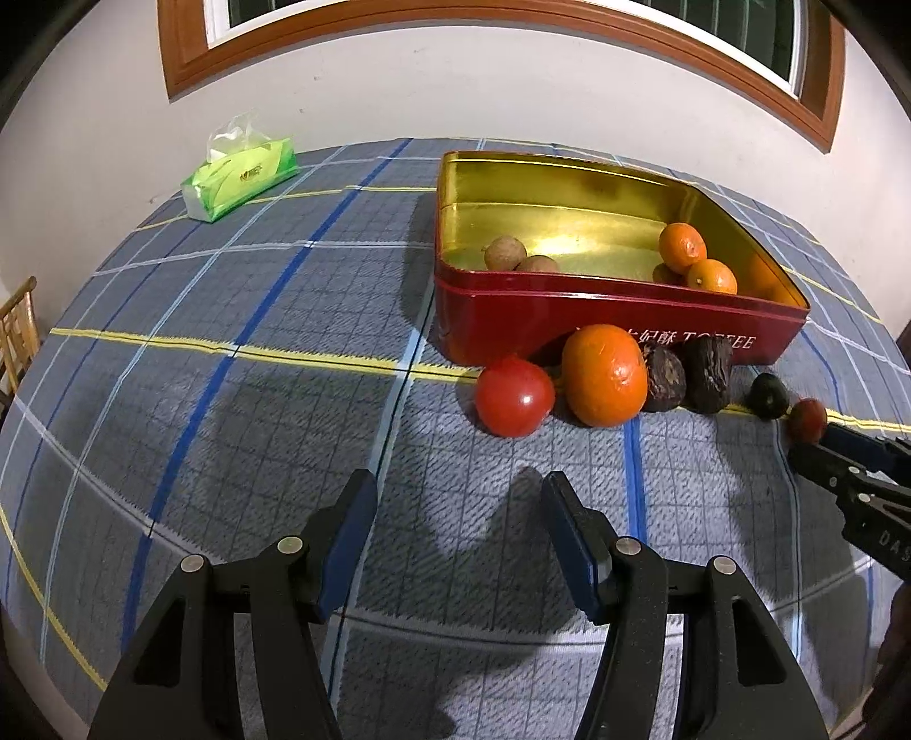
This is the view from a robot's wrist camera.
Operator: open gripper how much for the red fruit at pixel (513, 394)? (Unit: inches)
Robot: 1.1 in
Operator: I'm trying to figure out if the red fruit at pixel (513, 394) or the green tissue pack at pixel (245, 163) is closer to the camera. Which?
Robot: The red fruit
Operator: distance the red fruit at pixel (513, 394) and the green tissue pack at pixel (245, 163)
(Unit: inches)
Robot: 15.6 in
